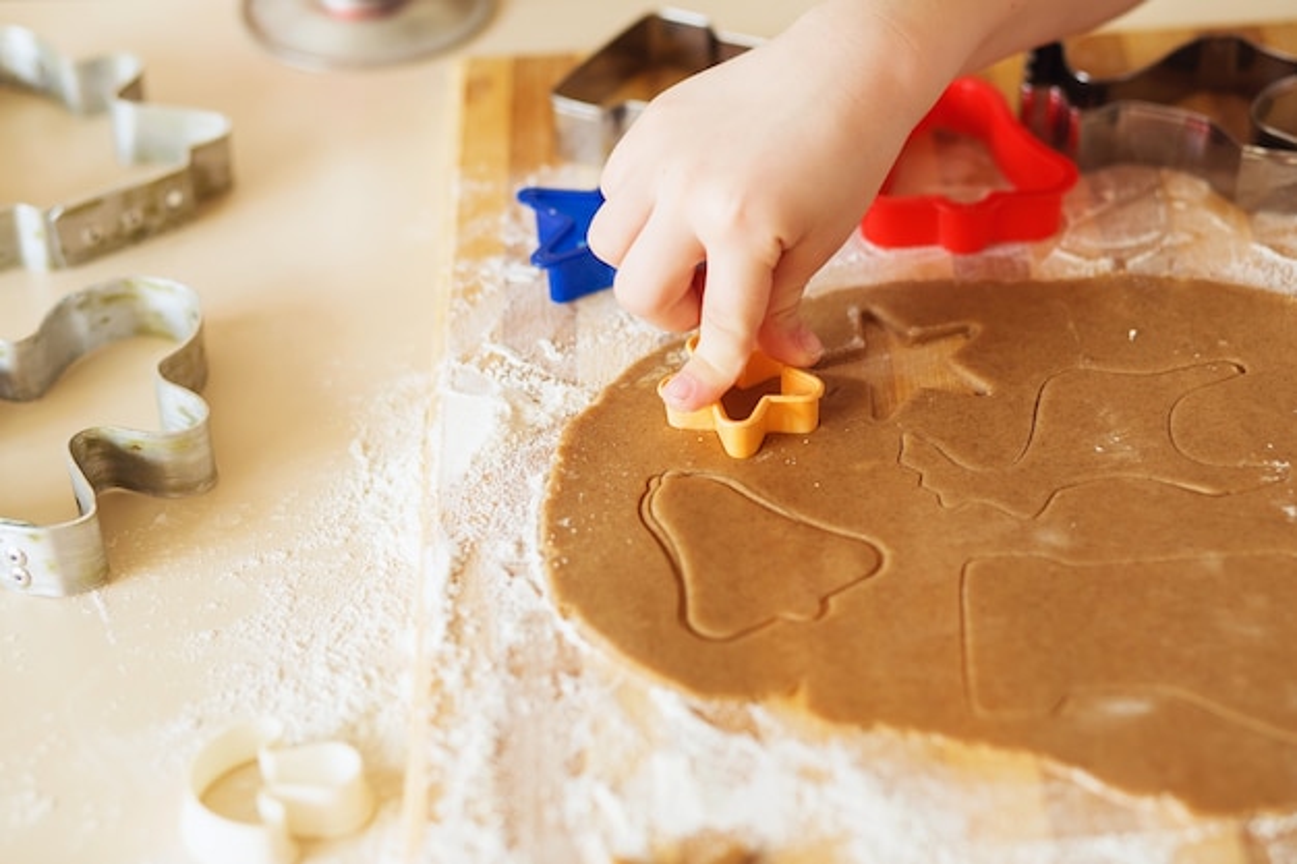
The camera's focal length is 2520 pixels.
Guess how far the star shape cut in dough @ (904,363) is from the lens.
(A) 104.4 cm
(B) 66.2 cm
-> B
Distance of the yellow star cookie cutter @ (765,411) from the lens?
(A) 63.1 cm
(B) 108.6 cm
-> A
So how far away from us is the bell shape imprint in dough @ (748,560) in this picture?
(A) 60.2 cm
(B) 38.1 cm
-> A
